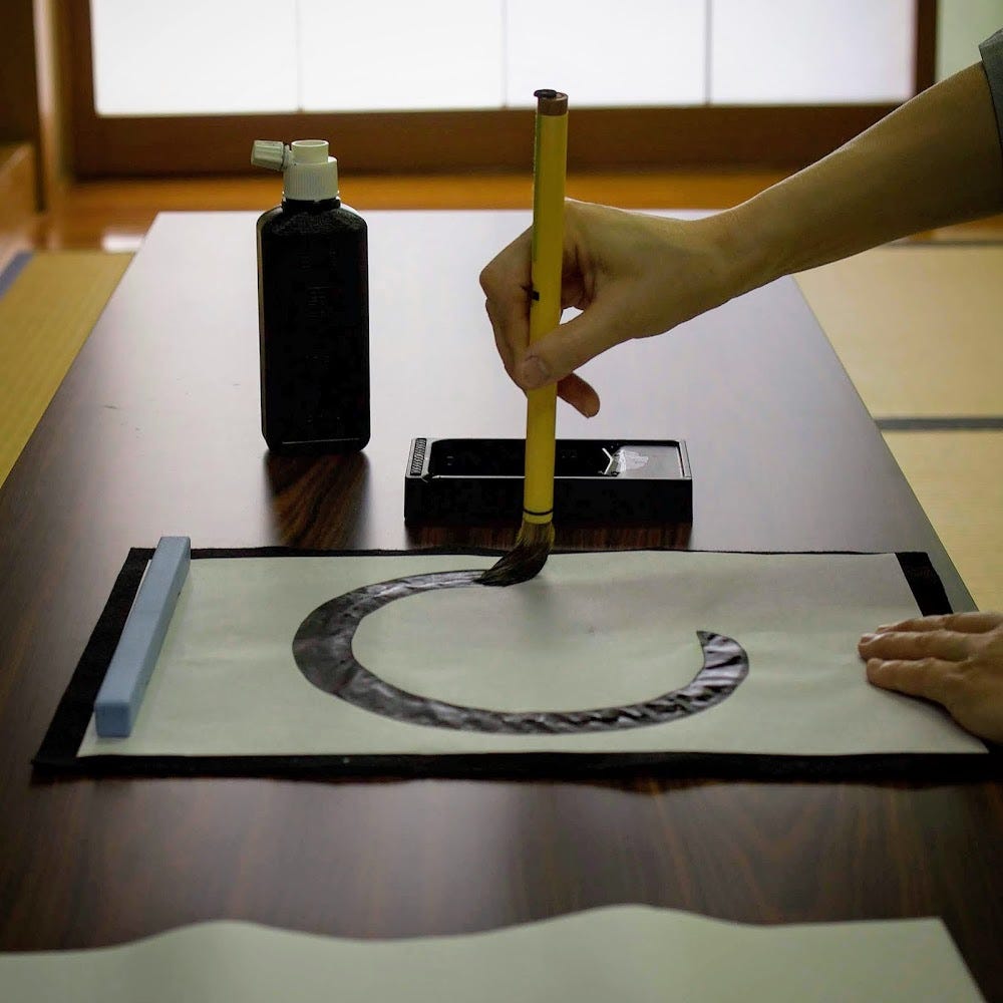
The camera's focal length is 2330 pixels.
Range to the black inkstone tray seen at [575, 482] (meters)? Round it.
I'd say 1.01 meters.

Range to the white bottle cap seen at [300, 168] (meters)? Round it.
I'd say 1.04 meters.

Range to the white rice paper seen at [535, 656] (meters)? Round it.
I'd say 0.89 meters.

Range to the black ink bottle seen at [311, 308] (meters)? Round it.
I'd say 1.06 meters.

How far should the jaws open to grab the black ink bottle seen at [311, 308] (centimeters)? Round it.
About 5 centimeters across.

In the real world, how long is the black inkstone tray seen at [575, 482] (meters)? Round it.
Looks like 0.13 meters.

